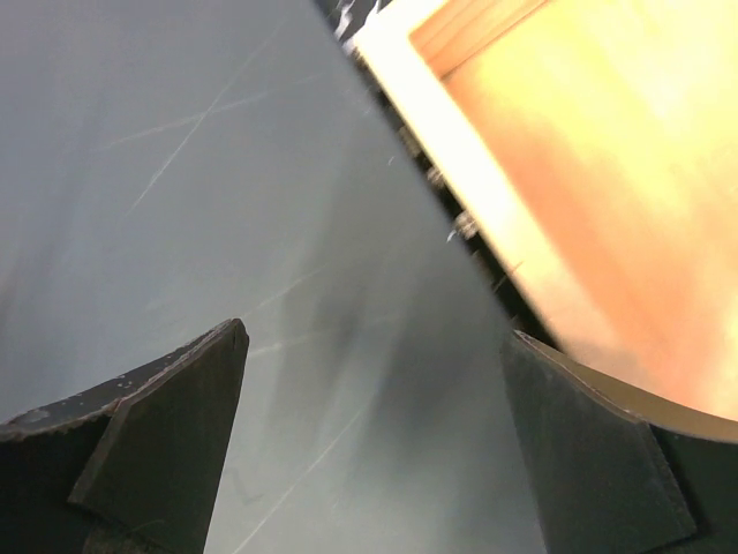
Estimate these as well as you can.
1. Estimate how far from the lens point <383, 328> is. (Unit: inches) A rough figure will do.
roughly 7 in
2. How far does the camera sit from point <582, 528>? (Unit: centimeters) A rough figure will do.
roughly 9 cm
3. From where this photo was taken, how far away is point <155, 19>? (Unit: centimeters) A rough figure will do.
roughly 21 cm
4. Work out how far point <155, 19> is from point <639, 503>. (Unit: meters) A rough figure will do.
roughly 0.26 m
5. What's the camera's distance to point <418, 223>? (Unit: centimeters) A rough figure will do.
roughly 16 cm
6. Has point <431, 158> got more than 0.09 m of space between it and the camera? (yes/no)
yes
